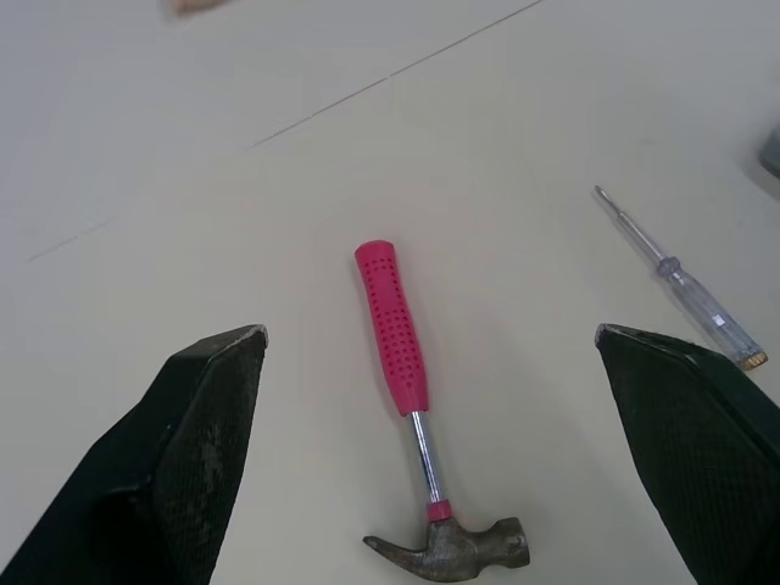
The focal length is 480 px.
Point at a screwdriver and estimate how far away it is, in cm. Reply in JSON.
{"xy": [695, 297], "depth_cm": 26.0}
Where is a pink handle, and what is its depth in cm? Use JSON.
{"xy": [394, 328], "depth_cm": 25.8}
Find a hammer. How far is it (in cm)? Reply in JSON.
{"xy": [456, 553], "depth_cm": 20.6}
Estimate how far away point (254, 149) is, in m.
0.343
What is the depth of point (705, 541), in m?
0.068
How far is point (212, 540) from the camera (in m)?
0.071
